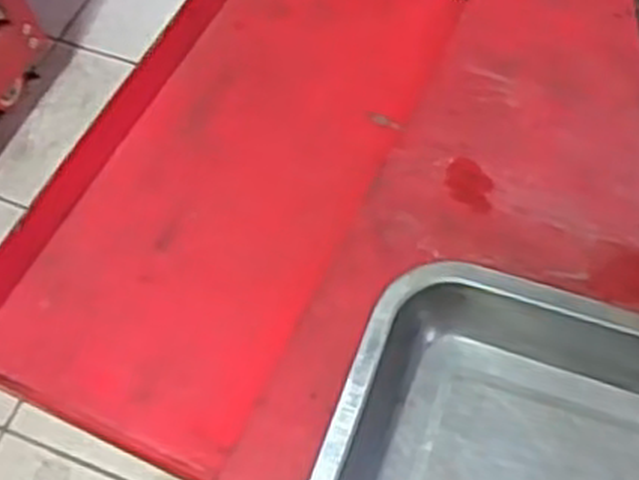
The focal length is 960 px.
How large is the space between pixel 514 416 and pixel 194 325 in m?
0.18

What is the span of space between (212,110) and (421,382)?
0.777ft

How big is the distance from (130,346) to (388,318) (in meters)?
0.16

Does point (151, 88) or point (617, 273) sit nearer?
point (617, 273)

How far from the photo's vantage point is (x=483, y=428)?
0.51m

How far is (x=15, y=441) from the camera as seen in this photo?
890 millimetres

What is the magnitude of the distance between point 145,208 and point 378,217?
0.481 ft

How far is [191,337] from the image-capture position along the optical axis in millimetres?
556

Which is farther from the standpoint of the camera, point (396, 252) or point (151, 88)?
point (151, 88)

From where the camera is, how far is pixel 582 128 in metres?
0.59

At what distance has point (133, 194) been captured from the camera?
612 millimetres

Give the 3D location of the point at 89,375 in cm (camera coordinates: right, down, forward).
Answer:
(-12.7, 7.4, 55.9)

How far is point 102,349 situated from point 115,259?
57 mm

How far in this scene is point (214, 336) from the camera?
55.2cm

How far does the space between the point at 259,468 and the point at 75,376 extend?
0.404 ft

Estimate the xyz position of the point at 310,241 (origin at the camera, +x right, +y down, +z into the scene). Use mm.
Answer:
(-4, 0, 569)

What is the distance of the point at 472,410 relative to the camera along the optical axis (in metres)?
0.51

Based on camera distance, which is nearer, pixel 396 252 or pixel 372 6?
pixel 396 252

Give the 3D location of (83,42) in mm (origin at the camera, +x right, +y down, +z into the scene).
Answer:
(-266, -226, 1100)

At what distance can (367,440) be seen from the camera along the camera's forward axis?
0.48 meters

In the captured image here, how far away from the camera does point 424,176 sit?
1.910 ft
